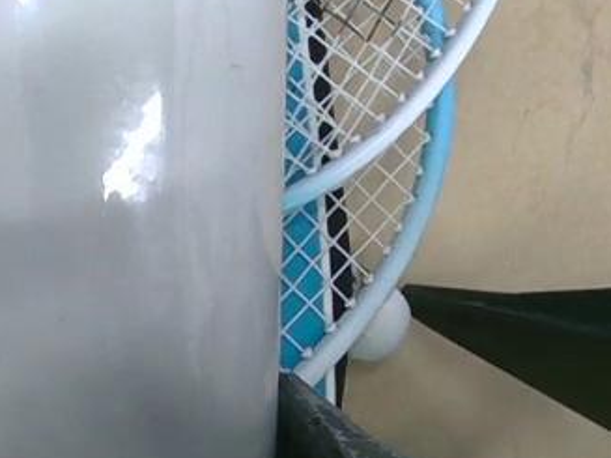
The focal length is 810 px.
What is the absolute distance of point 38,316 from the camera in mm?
82

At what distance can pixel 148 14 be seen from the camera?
0.271ft

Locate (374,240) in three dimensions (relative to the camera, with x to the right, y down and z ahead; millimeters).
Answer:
(22, 4, 288)

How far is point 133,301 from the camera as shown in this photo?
0.086 meters

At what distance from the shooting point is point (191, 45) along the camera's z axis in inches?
3.39

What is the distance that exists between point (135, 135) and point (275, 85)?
0.075ft

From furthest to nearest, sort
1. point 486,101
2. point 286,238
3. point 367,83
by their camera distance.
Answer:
point 486,101
point 367,83
point 286,238

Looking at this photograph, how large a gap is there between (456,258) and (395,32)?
8.4cm

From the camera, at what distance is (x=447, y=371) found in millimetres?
302

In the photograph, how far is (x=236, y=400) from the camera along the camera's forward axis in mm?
98

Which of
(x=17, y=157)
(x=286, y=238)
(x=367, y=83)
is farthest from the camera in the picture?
(x=367, y=83)

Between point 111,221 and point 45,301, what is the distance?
1.1cm

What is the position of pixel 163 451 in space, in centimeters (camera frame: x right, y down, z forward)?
(-1.6, 2.6, 9.0)

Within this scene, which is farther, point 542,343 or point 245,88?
point 542,343

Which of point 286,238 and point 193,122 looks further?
point 286,238

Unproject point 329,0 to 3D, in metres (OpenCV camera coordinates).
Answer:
(0.007, -0.075, 0.273)

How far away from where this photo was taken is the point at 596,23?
1.150 ft

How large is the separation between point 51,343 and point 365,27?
0.716 feet

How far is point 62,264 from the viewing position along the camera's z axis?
3.23 inches

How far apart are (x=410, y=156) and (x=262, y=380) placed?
20.2cm

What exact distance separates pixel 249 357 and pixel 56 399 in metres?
0.025

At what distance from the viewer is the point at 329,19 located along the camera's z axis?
273 millimetres
